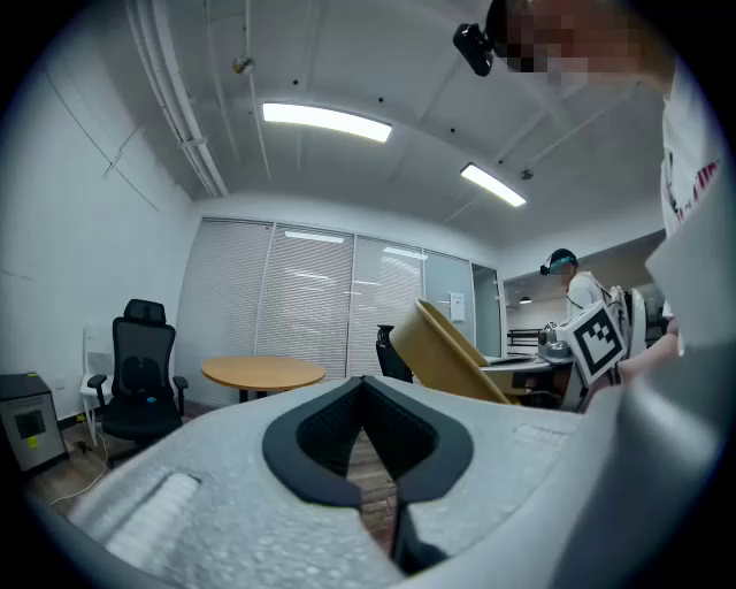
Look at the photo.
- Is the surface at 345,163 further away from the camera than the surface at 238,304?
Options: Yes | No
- Yes
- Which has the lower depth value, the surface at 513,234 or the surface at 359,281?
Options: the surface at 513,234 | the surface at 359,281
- the surface at 359,281
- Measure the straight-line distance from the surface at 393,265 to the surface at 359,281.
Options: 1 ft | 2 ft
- 2 ft
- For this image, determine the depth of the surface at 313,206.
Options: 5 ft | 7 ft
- 7 ft
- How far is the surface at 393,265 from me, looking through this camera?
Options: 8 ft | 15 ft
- 8 ft
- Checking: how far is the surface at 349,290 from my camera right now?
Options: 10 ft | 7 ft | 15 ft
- 7 ft
